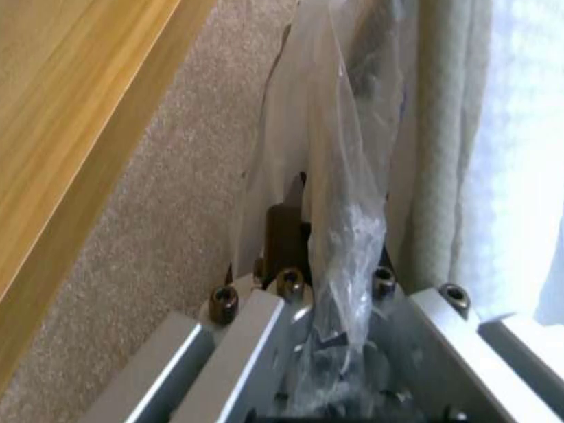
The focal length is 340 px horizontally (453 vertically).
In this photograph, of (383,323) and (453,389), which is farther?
(383,323)

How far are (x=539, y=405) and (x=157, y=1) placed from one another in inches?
14.11

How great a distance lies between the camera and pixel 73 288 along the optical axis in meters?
0.318

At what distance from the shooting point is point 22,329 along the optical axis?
0.892 feet

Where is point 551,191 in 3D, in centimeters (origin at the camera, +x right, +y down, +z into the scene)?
(9.1, -0.5, 11.2)

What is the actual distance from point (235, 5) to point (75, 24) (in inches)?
9.20

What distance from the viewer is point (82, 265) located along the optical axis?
12.79 inches

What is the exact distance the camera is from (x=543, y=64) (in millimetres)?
96

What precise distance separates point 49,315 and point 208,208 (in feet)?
0.550

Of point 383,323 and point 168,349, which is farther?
point 383,323

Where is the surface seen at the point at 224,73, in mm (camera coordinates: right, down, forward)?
(-74, -134, 432)

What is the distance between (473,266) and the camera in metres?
0.102

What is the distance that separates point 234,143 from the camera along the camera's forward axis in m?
0.409

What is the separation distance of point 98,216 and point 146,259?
5.8cm

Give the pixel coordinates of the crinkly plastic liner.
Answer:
[338,178]

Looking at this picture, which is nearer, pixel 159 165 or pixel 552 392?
pixel 552 392

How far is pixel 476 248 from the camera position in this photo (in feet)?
0.333

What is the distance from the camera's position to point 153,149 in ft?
1.236
